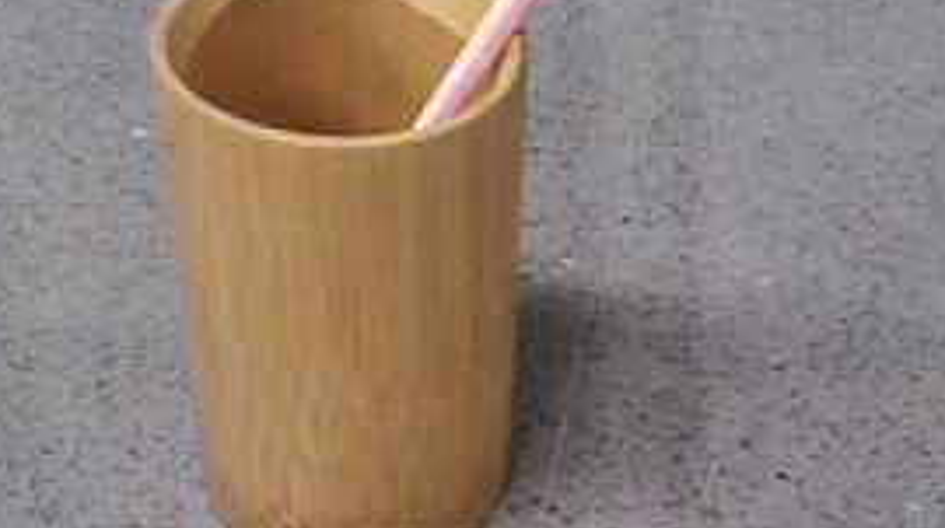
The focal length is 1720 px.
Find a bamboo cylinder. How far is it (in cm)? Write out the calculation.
Location: (344, 243)
Endpoints: (183, 257), (516, 257)
Apparent span = 516 − 183 = 333 px
Physical span ≈ 7.1 cm
Depth = focal length × physical span / apparent span = 1720 × 7.1 / 333 = 36.7 cm
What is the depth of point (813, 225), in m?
0.534
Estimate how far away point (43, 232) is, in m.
0.516
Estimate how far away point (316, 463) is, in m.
0.388
